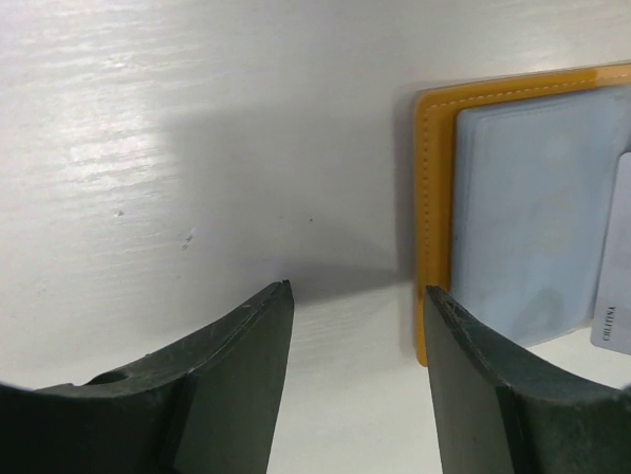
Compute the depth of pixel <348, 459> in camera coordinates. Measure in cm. Looks like 20.3 cm.
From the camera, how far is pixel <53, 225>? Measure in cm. That's 13.0 cm.
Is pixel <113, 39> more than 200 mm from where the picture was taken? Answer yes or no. No
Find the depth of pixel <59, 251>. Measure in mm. Close to 134 mm.
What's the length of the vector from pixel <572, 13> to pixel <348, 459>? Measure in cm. About 19.0 cm, straight-line.
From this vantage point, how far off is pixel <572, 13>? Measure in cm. Its depth is about 11.4 cm.
